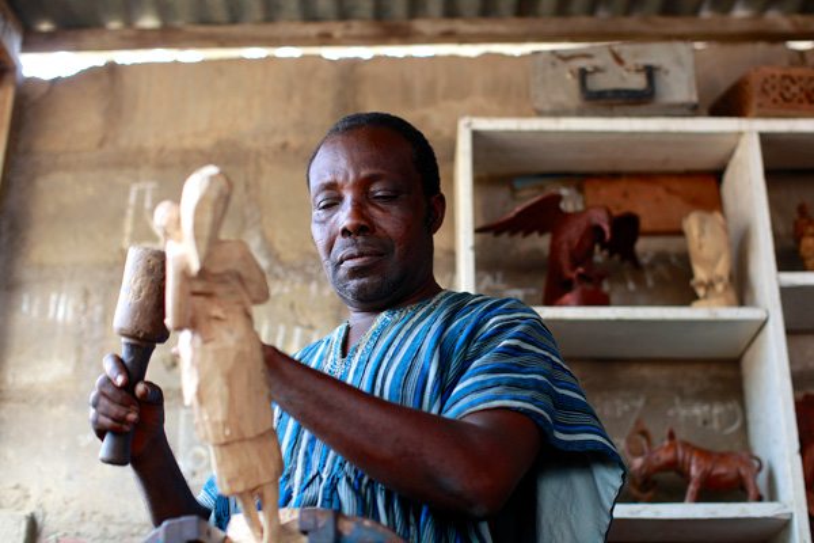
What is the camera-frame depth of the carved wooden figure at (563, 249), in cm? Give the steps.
Edge pixels: (474, 230), (639, 230)
Actual size across the view ≈ 37.8 cm
Size in the image = 639 - 474 = 165 px
Focal length ≈ 1170 px
Depth = focal length × actual size / size in the image = 1170 × 37.8 / 165 = 268.0 cm
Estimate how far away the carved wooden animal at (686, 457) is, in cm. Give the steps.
Edge pixels: (629, 459), (762, 468)
Actual size across the view ≈ 28.3 cm
Size in the image = √((762 - 629)² + (468 - 459)²) = 133 px
Depth = focal length × actual size / size in the image = 1170 × 28.3 / 133 = 249.0 cm
